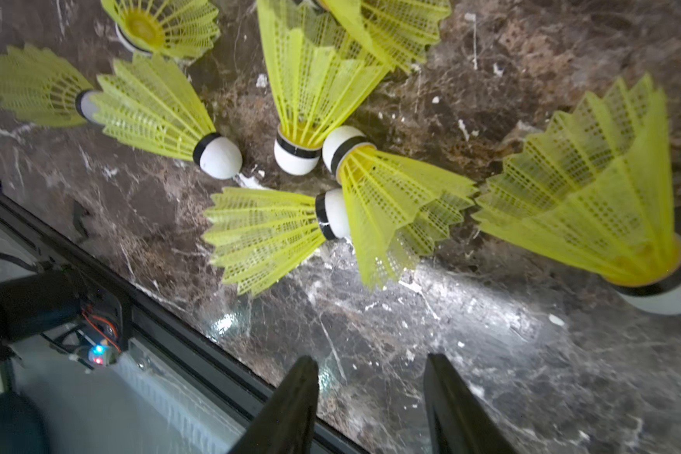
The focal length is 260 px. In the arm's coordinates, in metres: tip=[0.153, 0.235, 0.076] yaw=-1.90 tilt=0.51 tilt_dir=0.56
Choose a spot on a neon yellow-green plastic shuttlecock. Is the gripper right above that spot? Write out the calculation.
Neon yellow-green plastic shuttlecock: pixel (164, 19)
Spot straight below the gripper: (418, 293)
Error right in the picture ≈ -0.191 m
Error up in the picture ≈ 0.172 m
Picture right, in the arm's axes = (cos(yaw), sin(yaw)) = (cos(-1.90), sin(-1.90)) = (-0.323, -0.946)
Picture up, in the arm's axes = (-sin(yaw), cos(yaw)) = (0.946, -0.323)
Move = error right * picture right + error up * picture up = -0.191 * (-0.323, -0.946) + 0.172 * (0.946, -0.323) = (0.224, 0.125) m
Target = tip + move = (0.153, 0.235) + (0.224, 0.125) = (0.377, 0.360) m
Length of the move = sqrt(0.224^2 + 0.125^2) = 0.257 m
Lined up (within 0.02 m)? 0.257 >= 0.02, so no
